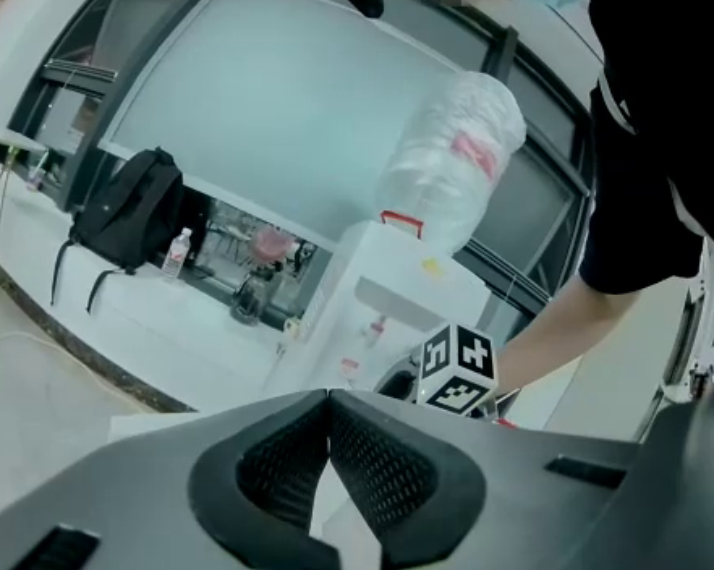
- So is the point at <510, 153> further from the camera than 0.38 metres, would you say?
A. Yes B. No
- A. Yes
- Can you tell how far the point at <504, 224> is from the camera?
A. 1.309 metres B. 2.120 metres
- A. 1.309 metres
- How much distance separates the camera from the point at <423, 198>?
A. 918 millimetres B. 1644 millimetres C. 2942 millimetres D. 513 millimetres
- D. 513 millimetres
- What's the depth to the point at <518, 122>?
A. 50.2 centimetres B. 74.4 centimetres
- A. 50.2 centimetres
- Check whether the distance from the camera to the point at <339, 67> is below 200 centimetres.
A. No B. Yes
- B. Yes
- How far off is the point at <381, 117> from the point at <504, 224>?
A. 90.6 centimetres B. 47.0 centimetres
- A. 90.6 centimetres
